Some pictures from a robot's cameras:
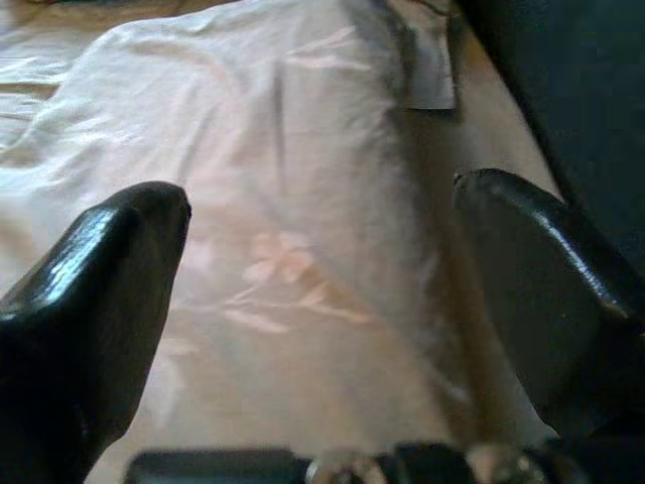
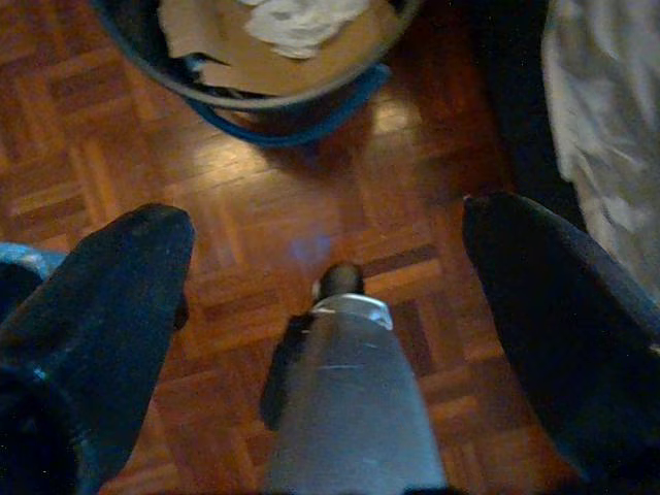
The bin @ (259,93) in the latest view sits 45.7 centimetres from the camera.
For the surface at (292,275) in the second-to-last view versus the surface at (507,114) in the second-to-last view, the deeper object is the surface at (507,114) in the second-to-last view.
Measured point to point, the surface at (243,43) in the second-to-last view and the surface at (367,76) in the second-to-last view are 15.1 centimetres apart.
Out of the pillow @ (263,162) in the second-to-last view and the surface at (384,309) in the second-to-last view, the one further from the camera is the pillow @ (263,162) in the second-to-last view.
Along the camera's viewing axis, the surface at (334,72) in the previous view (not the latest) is 34.2 centimetres out.
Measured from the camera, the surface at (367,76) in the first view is 33.8 centimetres away.
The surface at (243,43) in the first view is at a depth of 40.8 centimetres.
